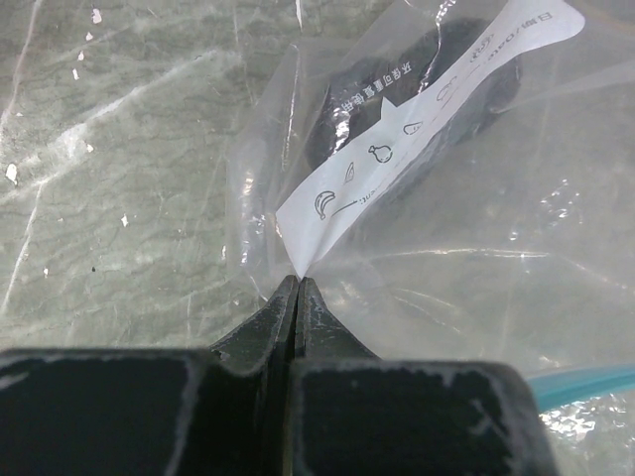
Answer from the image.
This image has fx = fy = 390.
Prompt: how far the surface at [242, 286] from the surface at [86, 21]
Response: approx. 14.4 centimetres

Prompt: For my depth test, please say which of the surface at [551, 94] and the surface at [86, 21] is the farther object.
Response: the surface at [551, 94]

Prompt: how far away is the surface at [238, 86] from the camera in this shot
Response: approx. 19.9 centimetres

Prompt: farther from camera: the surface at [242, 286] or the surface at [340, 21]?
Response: the surface at [340, 21]

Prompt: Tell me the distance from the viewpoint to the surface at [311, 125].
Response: approx. 20.9 centimetres

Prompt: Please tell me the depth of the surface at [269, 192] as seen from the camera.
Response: approx. 20.1 centimetres

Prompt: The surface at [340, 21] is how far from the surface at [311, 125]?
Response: approx. 6.7 centimetres

